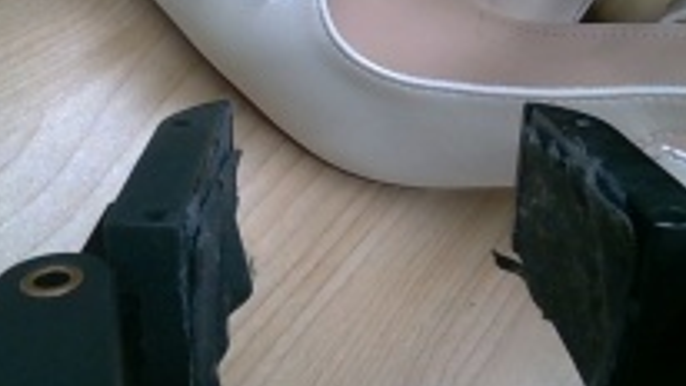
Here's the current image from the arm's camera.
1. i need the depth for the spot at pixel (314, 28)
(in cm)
15.6 cm
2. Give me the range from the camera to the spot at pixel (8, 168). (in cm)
16.0 cm
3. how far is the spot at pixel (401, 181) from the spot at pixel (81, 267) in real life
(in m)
0.119 m
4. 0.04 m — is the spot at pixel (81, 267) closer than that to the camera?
No
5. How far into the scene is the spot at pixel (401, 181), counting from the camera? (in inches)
7.3 in
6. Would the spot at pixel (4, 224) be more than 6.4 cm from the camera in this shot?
Yes
